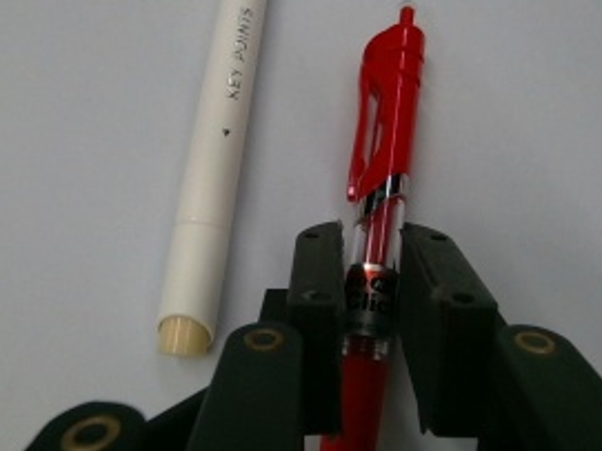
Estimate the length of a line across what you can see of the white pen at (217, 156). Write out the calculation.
Physical size ≈ 1.2 cm
Edge pixels: (191, 152), (241, 161)
Size in the image = √((241 − 191)² + (161 − 152)²) = 51 px
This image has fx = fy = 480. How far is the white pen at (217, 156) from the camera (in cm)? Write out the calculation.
Depth = focal length × physical size / size in the image = 480 × 1.2 / 51 = 11.3 cm
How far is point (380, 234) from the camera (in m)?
0.09
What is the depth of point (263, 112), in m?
0.13
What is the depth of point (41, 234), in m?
0.12
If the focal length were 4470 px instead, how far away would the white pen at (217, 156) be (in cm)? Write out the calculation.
Depth = focal length × physical size / size in the image = 4470 × 1.2 / 51 = 105.2 cm
